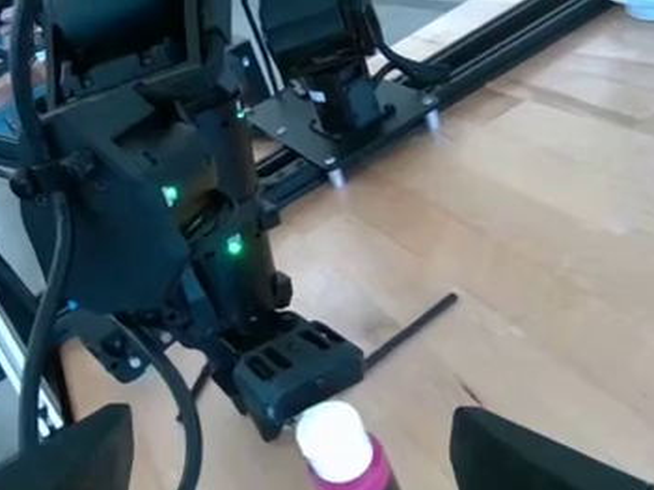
How far up or down in the gripper frame must the TCP shift to be aligned with the white cap? Report lengths in inches. A rough figure will do.
Down 3 inches
Estimate the distance from the fingertips to the bottle near <353, 479>. Report lengths in inches. A rough figure will do.
6 inches
Relative to my gripper, is the white cap on the left or the right?
Right
Along the gripper's forward direction, how far do the fingertips have left to the white cap? Report lengths in inches. A rough figure will do.
4 inches
